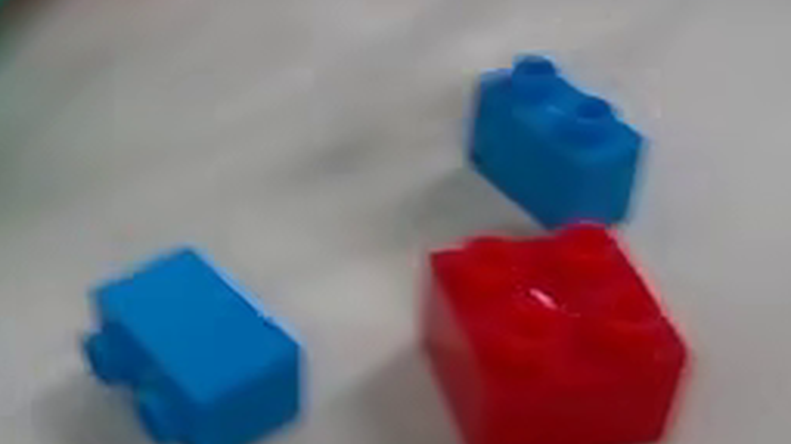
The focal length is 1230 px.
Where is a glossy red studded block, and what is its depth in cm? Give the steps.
Location: (550, 346)
Opposite edges: (431, 365), (666, 322)
Apparent size = √((666 − 431)² + (365 − 322)²) = 239 px
Real size ≈ 3.8 cm
Distance from the camera = focal length × real size ÷ apparent size = 1230 × 3.8 ÷ 239 = 19.6 cm
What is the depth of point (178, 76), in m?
0.27
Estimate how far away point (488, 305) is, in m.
0.19
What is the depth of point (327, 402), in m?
0.20
